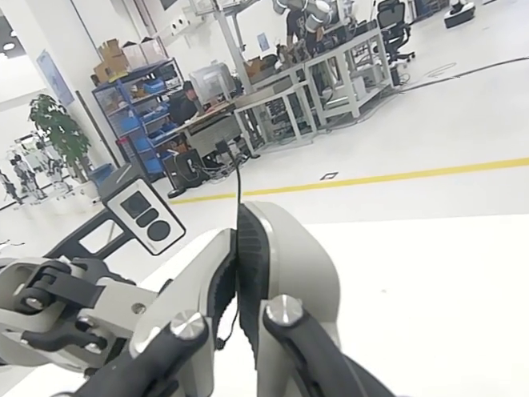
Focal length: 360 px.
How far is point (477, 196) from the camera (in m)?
1.771
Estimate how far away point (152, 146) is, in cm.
503.1
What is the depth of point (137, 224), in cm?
25.6
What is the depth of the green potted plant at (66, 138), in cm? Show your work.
Real span ≈ 127.7 cm
Edges: (32, 100), (88, 163)
Span in pixels = √((88 − 32)² + (163 − 100)²) = 84 px
Depth = focal length × real span / span in pixels = 360 × 127.7 / 84 = 547.3 cm
